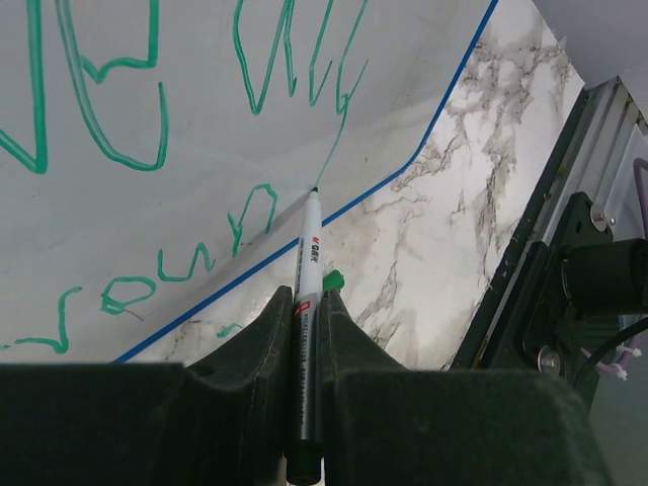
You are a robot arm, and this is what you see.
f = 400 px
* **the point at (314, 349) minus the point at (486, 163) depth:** -25.6 cm
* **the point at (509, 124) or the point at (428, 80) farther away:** the point at (509, 124)
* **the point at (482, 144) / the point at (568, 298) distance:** 15.6 cm
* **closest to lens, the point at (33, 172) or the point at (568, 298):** the point at (33, 172)
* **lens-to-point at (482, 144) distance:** 34.5 cm
